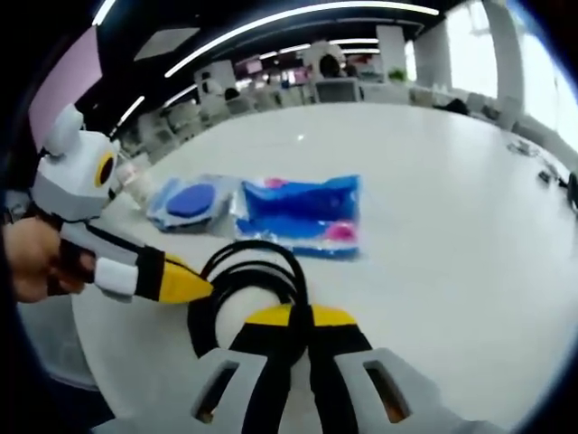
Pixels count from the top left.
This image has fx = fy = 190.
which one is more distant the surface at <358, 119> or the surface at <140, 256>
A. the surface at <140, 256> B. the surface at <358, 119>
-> B
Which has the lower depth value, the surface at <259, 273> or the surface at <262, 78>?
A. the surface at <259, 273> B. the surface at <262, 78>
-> A
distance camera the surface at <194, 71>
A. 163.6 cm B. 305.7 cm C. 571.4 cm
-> B
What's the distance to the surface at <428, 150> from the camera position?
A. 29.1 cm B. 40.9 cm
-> A
